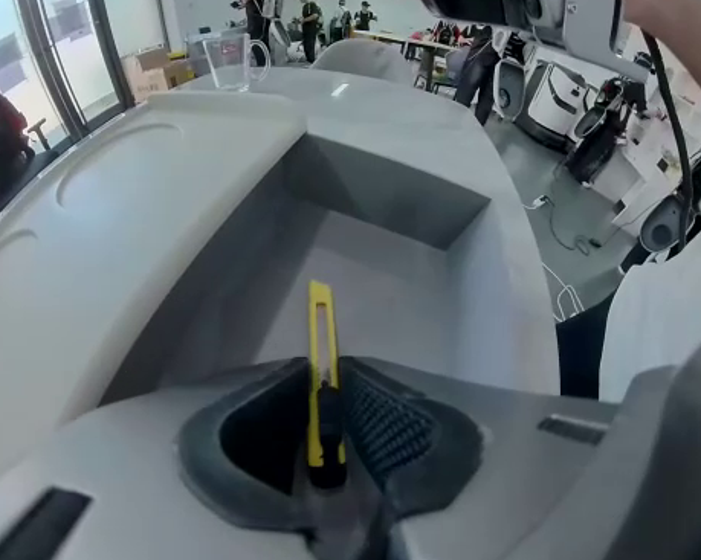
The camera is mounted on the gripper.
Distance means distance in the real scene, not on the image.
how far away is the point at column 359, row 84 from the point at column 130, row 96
My estimate is 3382 millimetres.

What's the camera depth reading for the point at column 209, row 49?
220 millimetres from the camera.

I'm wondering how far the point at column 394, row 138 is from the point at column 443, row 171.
Roughly 81 millimetres.

